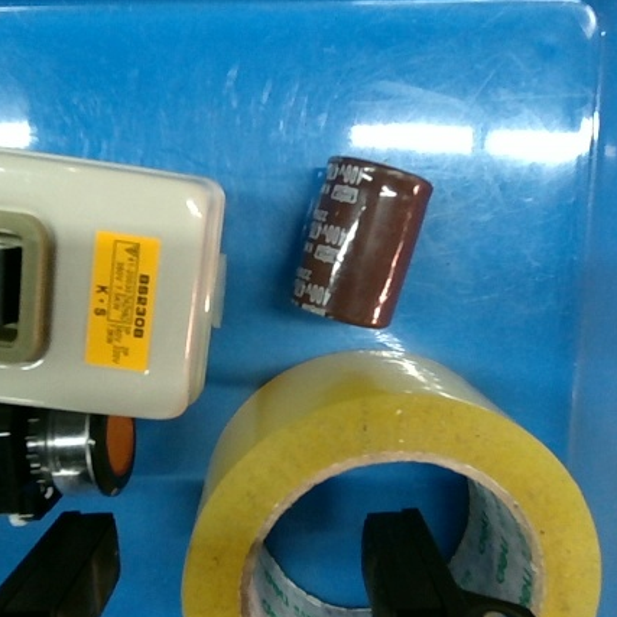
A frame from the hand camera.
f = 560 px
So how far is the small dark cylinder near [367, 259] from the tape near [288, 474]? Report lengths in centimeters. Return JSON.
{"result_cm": 5.9}
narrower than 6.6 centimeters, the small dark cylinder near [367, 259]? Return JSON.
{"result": true}
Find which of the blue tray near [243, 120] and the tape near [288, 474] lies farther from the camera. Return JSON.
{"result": "blue tray"}
